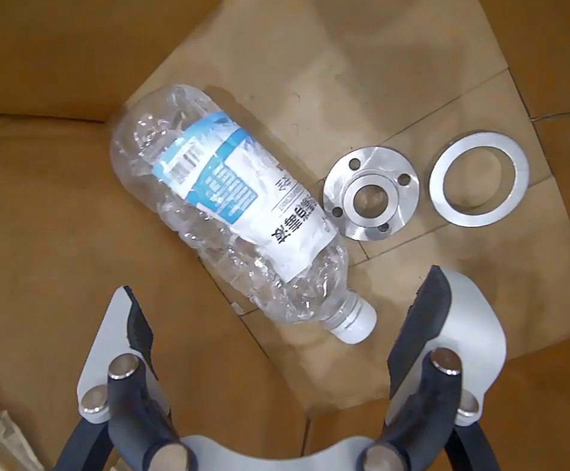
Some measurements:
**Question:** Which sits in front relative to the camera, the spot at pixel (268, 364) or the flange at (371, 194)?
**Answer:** I'd say the flange at (371, 194).

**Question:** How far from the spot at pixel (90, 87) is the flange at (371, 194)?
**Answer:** I get 176 millimetres.

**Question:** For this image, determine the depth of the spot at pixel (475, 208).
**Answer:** I'd say 172 millimetres.

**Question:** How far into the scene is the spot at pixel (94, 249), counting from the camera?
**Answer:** Close to 160 millimetres.

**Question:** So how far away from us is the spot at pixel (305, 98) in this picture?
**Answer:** The spot at pixel (305, 98) sits about 179 millimetres away.

